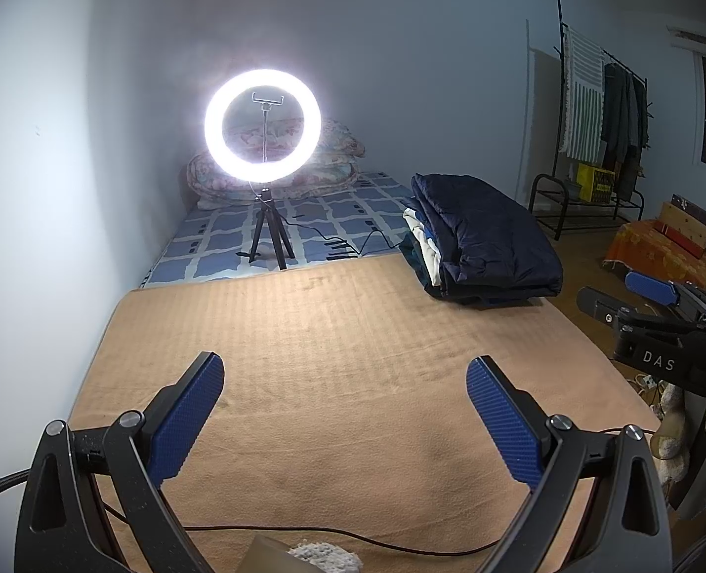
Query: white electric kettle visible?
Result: No.
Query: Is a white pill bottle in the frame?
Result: No.
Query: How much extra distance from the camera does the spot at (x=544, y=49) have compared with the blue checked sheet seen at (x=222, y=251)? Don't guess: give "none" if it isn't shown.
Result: Approximately 562 millimeters.
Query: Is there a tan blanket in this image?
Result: Yes.
